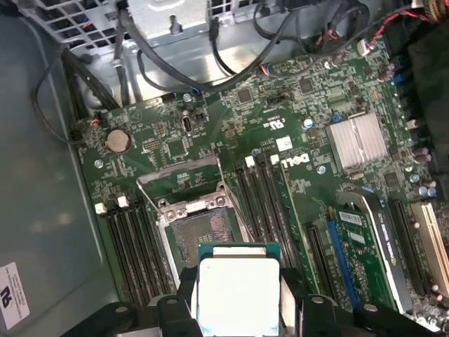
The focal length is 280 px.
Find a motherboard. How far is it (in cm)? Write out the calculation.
Pixel: (307, 161)
Edge pixels: (110, 264), (429, 176)
Span in pixels = √((429 − 110)² + (264 − 176)²) = 331 px
Actual span ≈ 31.3 cm
Distance = focal length × actual span / span in pixels = 280 × 31.3 / 331 = 26.5 cm
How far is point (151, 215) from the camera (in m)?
0.258
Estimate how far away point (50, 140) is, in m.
0.225
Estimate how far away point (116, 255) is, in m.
0.256
